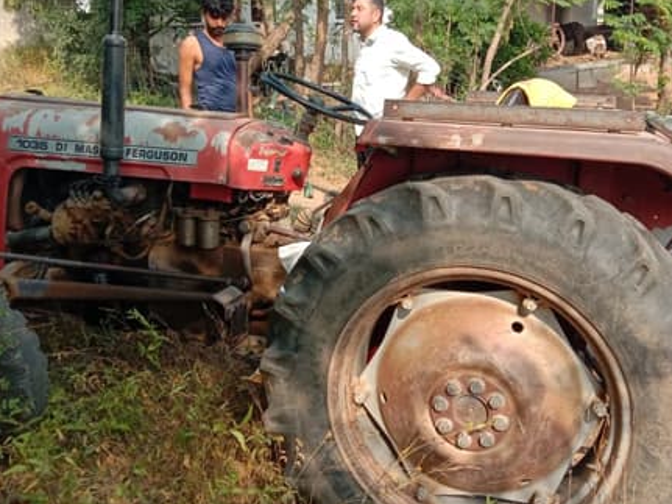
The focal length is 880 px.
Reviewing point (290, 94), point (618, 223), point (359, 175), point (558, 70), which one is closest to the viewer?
point (618, 223)

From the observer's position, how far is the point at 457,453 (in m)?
2.56

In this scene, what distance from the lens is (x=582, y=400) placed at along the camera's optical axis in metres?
2.48

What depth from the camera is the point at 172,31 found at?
16218mm

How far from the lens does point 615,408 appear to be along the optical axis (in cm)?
240

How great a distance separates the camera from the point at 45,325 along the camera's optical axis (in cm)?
382

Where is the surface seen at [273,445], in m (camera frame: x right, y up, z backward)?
(-0.21, -0.63, -2.92)

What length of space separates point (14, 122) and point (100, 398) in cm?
113

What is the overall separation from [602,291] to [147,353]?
68.2 inches

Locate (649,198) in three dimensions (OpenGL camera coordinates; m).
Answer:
(0.96, 0.16, -2.73)

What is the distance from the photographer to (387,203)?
97.6 inches

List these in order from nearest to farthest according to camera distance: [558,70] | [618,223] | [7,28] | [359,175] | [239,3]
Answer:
[618,223]
[359,175]
[239,3]
[558,70]
[7,28]

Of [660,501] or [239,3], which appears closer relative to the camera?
[660,501]

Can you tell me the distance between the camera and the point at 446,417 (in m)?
2.55

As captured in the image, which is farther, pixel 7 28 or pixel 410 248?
pixel 7 28

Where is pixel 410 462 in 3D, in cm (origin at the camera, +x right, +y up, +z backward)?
(22, -62, -261)

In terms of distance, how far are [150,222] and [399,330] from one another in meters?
1.26

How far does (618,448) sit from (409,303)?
0.68 metres

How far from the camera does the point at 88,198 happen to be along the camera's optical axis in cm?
338

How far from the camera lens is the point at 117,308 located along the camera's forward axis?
11.9ft

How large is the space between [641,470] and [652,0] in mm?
6468

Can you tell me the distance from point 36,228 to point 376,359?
65.6 inches

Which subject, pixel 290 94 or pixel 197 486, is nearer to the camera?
pixel 197 486
